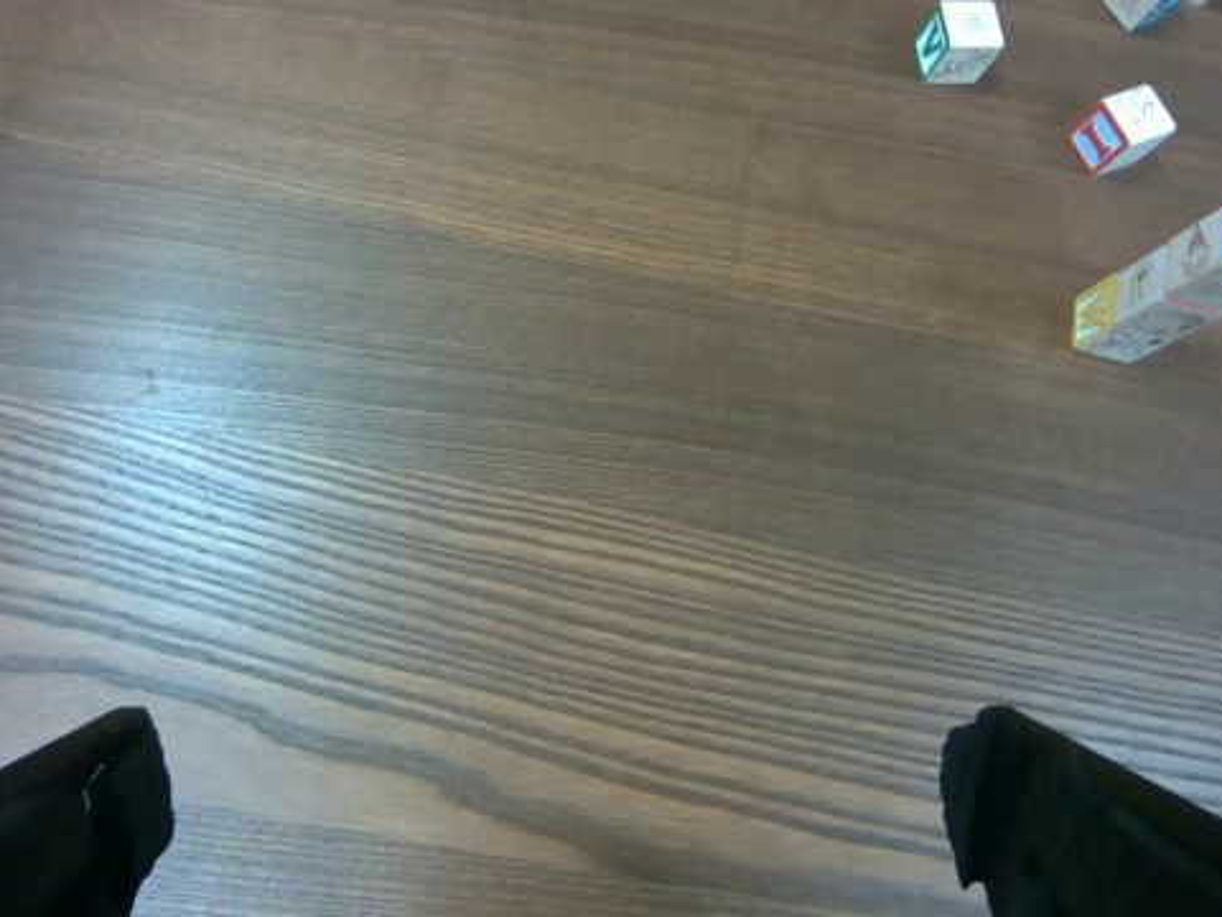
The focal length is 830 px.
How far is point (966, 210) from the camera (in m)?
0.43
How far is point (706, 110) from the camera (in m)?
0.44
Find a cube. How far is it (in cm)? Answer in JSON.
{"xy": [961, 39], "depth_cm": 42.8}
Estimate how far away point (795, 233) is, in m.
0.42
